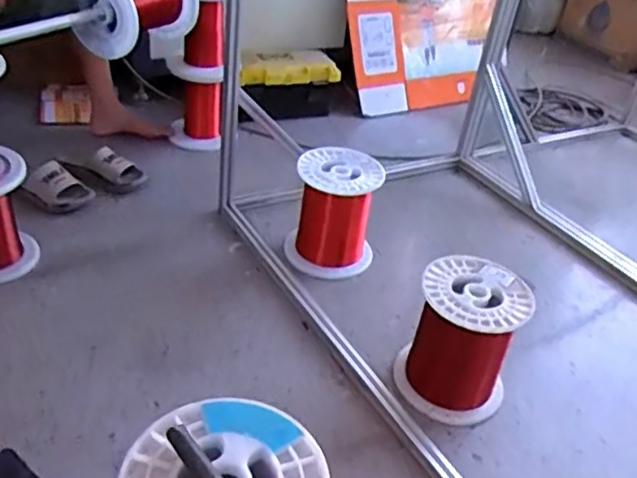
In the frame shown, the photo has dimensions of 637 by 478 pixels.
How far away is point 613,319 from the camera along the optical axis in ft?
4.724

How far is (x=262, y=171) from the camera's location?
5.328 feet

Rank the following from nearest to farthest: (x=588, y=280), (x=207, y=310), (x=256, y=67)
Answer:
(x=207, y=310) < (x=588, y=280) < (x=256, y=67)

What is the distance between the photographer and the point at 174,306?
4.356 feet

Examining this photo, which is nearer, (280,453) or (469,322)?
(280,453)

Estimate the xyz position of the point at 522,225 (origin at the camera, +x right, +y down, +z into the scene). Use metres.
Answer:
(0.556, -0.036, 1.734)

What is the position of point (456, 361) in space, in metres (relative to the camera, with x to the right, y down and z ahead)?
(0.242, 0.215, 1.119)

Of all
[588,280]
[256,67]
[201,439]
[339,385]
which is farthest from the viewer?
[256,67]

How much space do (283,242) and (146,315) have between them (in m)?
0.390

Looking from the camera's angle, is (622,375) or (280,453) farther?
(622,375)

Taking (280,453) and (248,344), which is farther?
(248,344)

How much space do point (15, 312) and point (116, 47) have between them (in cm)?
61.6

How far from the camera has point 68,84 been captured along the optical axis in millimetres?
2067

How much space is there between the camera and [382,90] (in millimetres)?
2160

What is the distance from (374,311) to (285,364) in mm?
245

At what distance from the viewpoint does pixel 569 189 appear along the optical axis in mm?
1874

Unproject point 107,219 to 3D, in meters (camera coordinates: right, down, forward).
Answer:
(-0.501, -0.045, 1.512)

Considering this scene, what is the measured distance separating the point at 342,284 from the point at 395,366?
10.06 inches

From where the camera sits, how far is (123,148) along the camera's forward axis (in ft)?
5.761

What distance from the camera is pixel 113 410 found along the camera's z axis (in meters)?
1.080

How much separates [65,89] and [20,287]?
37.44 inches

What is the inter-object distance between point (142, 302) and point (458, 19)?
5.226 feet

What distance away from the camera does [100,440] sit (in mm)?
1051
